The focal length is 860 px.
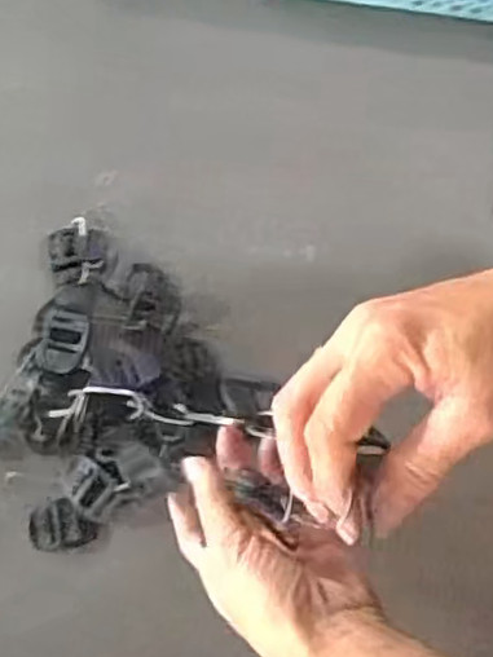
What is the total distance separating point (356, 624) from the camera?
36.2 centimetres

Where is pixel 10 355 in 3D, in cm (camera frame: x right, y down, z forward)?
(-14.7, 1.6, 52.6)

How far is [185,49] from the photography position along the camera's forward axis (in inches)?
23.14

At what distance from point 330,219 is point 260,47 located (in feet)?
0.442

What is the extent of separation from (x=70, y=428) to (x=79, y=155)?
0.183 m

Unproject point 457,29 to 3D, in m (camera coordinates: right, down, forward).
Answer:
(0.147, -0.211, 0.619)

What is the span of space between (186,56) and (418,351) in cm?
35.7

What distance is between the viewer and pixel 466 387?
11.90 inches

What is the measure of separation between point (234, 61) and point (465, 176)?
6.77 inches

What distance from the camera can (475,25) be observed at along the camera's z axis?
0.616 meters

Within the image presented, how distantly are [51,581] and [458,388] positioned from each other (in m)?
0.290

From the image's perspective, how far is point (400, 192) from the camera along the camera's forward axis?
571 mm

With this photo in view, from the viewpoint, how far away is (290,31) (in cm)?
60.8

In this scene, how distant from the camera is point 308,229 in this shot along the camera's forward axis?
56.0 cm

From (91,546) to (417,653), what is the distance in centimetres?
21.2

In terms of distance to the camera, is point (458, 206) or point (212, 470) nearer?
point (212, 470)

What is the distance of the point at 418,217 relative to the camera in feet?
1.865

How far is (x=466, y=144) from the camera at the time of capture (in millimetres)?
588

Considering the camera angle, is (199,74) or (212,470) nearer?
(212,470)

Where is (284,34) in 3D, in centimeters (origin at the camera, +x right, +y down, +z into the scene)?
(2.5, -20.6, 60.5)
